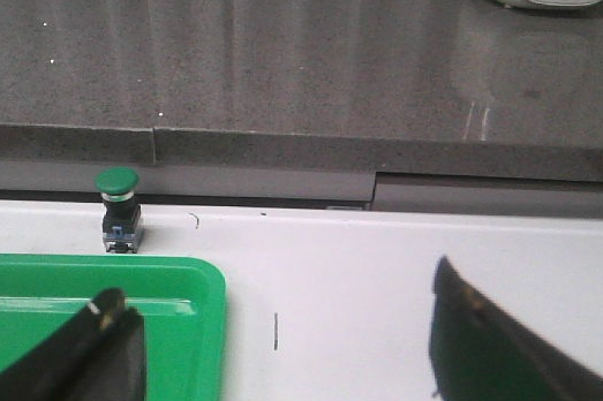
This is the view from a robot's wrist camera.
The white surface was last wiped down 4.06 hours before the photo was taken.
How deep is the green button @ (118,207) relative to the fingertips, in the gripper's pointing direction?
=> ~14.4 inches.
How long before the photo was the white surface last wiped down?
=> It was last wiped down 4.06 hours before the photo.
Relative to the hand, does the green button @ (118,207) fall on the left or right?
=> Left.
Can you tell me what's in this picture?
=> A white surface holds a green tray-like object and a small dark item with a round green top, in front of a dark speckled panel, with blurry dark gripper fingers in the foreground.
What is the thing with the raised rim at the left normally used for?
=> Holding or carrying things
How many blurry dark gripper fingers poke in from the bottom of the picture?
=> Two
